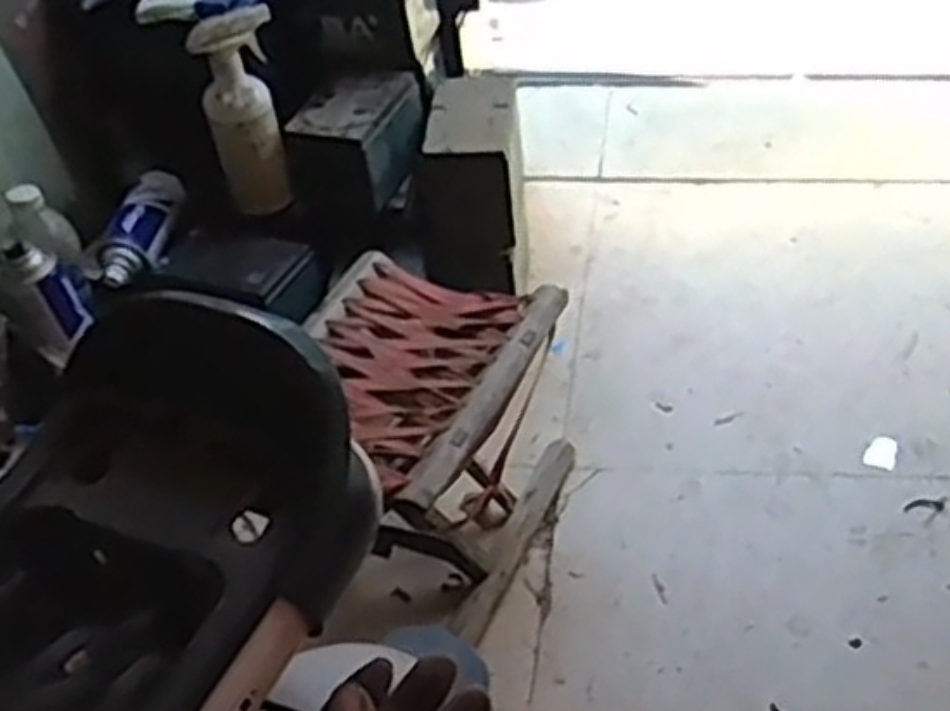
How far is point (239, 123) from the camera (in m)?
1.208
